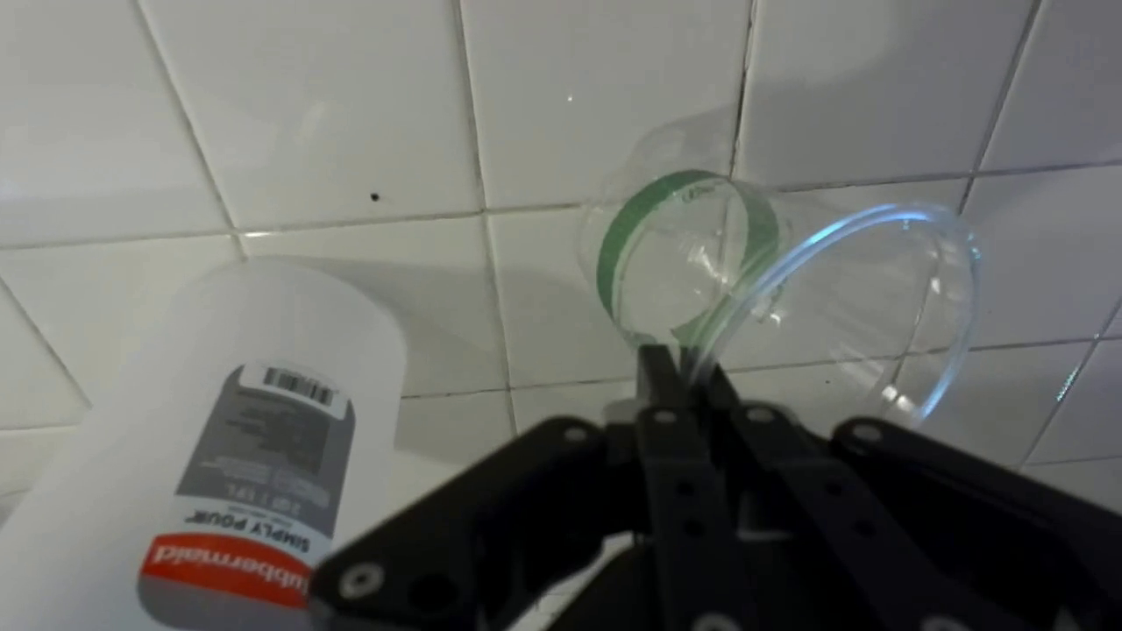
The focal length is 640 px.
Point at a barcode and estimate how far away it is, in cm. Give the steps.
Position in the image: (282, 379)
Opposite edges: (266, 373), (333, 397)
Size in pixels = √((333 - 266)² + (397 - 373)²) = 71 px
True size ≈ 2.5 cm
Depth = focal length · true size / size in pixels = 640 · 2.5 / 71 = 22.5 cm
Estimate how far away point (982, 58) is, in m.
0.259
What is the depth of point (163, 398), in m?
0.227
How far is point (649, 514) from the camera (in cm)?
9.2
